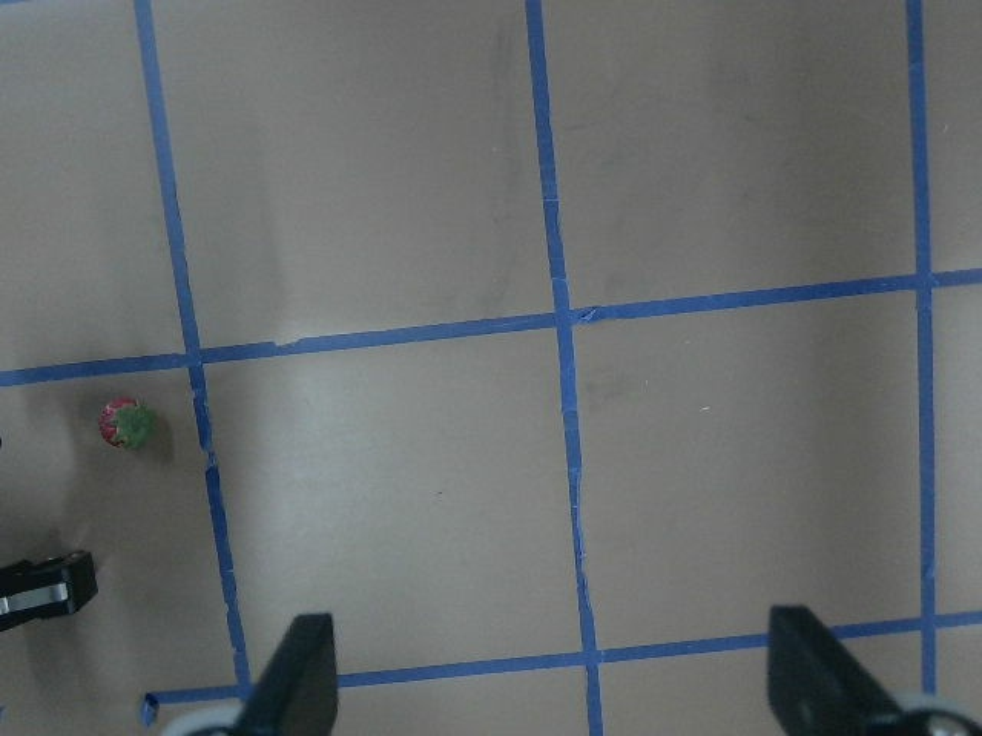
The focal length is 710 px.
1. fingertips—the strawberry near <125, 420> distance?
37.8cm.
